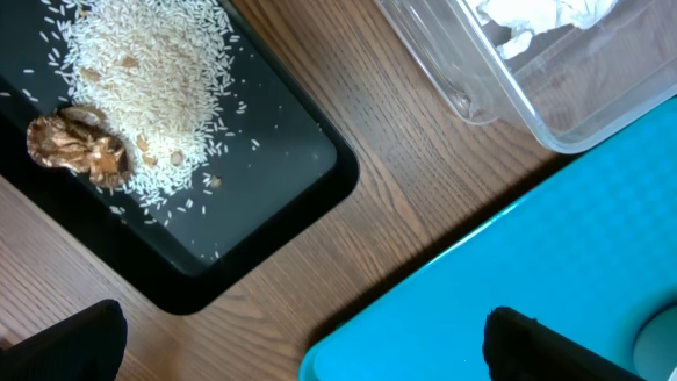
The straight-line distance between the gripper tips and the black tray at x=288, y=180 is 20.5 cm.
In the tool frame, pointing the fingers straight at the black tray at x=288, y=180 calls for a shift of 1.5 cm to the left and 5.2 cm down.
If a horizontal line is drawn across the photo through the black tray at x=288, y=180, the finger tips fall below it.
